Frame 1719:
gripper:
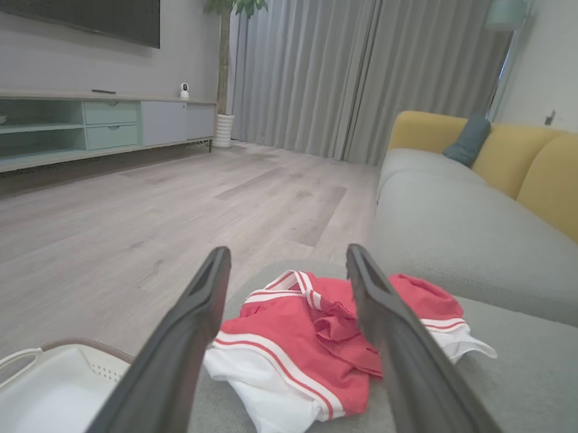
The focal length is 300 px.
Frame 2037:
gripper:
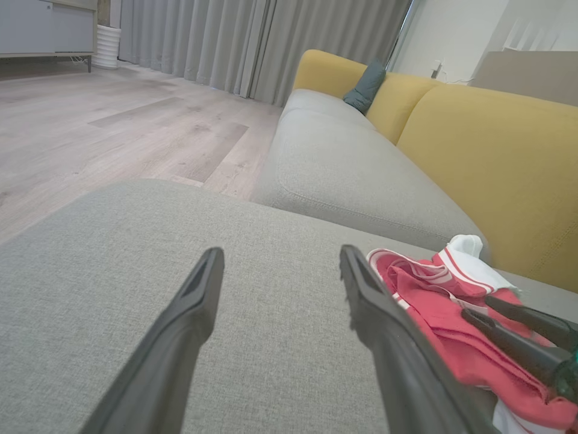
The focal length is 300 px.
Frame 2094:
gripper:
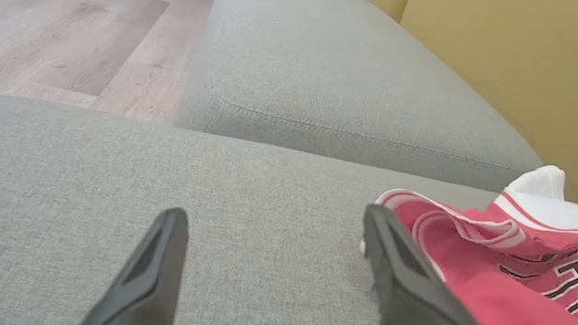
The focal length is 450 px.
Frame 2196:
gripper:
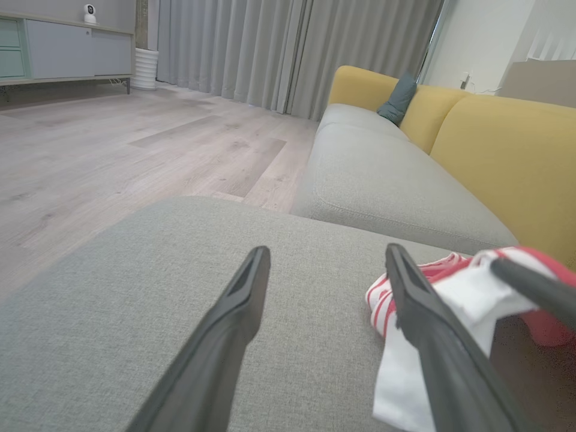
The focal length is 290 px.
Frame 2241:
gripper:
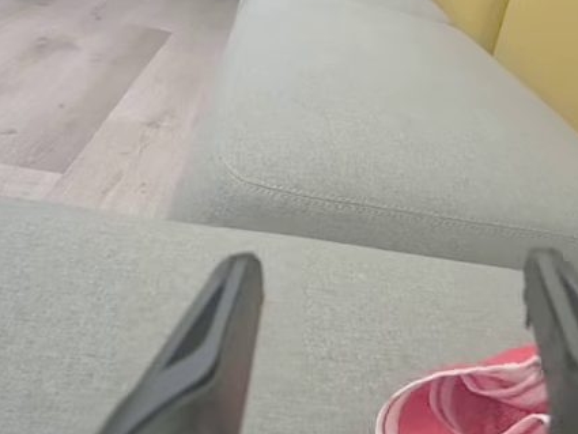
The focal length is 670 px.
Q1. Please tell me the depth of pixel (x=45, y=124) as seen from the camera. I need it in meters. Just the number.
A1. 1.48

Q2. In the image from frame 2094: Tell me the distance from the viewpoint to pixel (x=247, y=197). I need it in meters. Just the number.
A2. 0.32

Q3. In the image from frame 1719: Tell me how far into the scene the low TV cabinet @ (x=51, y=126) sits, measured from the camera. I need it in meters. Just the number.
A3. 1.53

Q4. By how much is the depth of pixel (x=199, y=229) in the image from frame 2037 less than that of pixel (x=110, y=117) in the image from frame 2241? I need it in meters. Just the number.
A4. 1.22

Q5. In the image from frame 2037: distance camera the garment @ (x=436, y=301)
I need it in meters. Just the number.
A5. 0.29

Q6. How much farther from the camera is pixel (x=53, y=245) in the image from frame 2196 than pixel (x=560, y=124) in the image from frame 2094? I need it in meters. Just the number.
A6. 0.13

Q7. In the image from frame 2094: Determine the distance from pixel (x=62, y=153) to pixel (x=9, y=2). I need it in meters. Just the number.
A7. 1.68

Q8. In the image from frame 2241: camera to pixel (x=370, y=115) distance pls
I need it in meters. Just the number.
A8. 0.75

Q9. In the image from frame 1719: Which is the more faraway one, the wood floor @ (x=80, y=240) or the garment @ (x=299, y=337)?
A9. wood floor

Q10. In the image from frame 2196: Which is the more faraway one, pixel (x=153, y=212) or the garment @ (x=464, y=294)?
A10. pixel (x=153, y=212)

